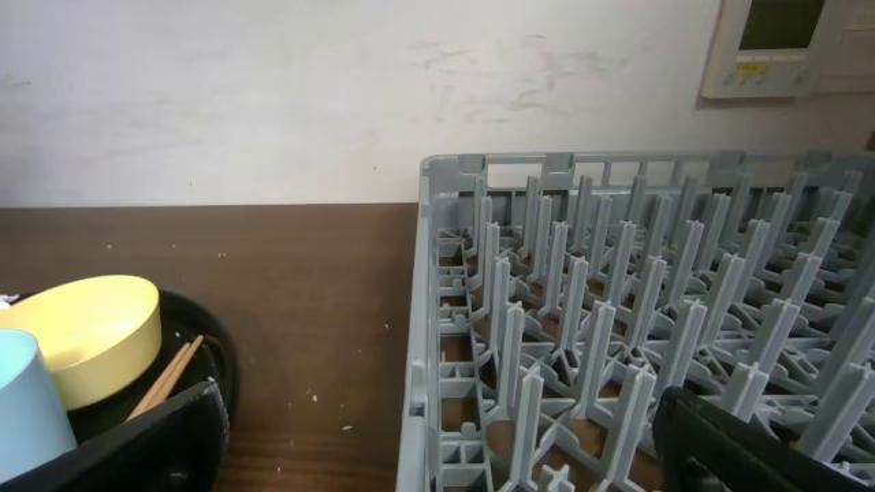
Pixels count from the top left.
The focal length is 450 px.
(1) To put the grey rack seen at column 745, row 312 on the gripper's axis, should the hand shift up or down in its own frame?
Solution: down
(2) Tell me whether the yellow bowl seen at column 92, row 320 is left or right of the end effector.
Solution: left
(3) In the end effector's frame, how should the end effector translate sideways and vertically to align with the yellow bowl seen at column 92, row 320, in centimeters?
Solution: left: 28.8 centimeters, then down: 14.0 centimeters
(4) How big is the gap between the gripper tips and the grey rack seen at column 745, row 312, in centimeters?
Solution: 37.6 centimeters
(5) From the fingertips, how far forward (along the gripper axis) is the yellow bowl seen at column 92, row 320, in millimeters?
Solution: 235 millimeters
